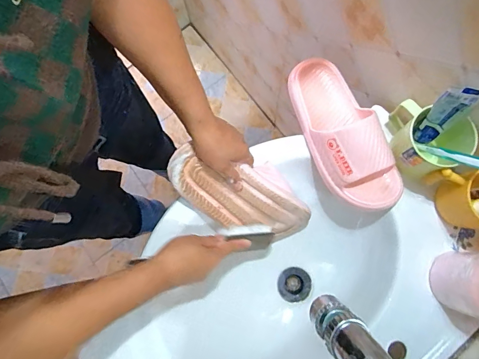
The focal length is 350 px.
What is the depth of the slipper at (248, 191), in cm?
56.5
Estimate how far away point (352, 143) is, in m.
0.501
